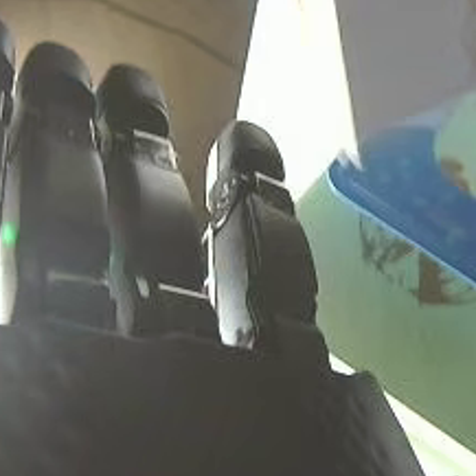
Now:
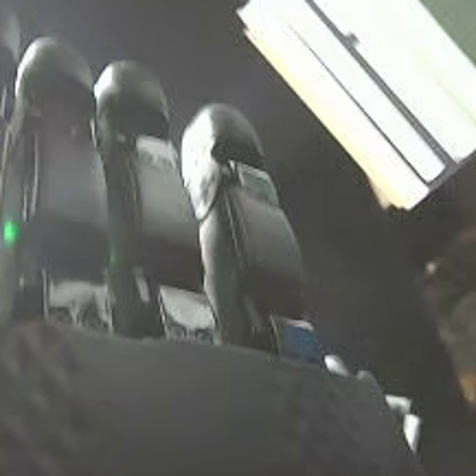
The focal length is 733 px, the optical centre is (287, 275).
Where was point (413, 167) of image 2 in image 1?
out of view
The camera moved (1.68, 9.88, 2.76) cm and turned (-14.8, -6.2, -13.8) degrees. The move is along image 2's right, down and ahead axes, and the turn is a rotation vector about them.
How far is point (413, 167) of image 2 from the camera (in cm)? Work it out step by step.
Same point in image 1: out of view, so can't triangulate
Estimated depth ≈ 49.6 cm
